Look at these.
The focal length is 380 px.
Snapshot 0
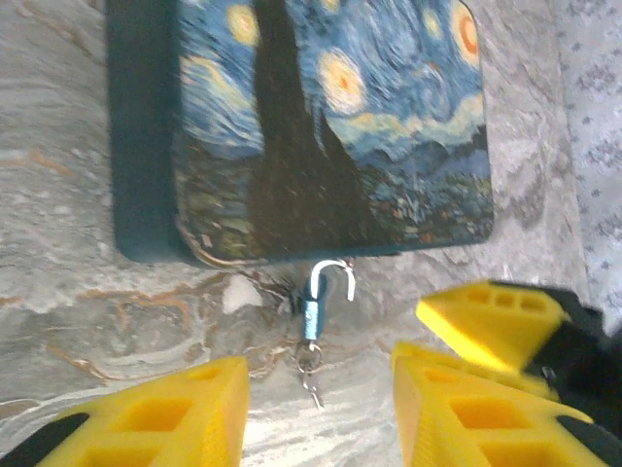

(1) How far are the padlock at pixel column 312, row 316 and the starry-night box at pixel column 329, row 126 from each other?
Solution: 9.7 centimeters
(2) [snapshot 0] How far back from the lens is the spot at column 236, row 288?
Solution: 18.4 centimeters
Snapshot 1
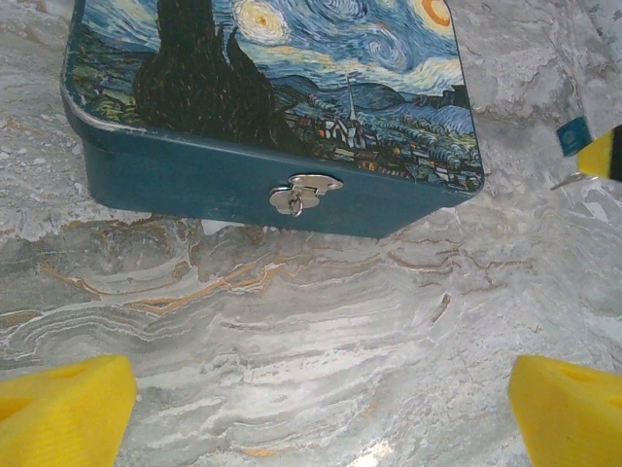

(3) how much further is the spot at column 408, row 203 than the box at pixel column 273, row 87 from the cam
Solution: 3.7 centimeters
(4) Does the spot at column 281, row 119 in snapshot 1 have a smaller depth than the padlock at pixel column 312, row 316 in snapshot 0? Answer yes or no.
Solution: yes
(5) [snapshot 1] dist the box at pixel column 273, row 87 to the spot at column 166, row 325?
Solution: 11.2 centimeters
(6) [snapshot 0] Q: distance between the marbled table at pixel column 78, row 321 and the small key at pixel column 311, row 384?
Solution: 12.2 centimeters
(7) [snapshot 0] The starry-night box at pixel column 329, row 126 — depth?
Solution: 12.8 centimeters
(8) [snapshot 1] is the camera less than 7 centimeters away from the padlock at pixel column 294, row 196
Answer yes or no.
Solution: no
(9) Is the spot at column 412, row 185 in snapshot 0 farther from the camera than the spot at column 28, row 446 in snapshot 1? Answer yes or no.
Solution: yes
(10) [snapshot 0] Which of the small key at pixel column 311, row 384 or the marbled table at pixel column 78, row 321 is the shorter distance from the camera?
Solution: the marbled table
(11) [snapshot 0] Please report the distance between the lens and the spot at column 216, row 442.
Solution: 6.7 centimeters
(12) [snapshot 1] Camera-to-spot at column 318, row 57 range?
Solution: 15.8 centimeters
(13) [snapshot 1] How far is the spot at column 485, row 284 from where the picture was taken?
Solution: 26.7 centimeters
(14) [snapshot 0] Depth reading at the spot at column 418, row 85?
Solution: 16.5 centimeters
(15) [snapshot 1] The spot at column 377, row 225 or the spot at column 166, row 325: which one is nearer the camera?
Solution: the spot at column 166, row 325
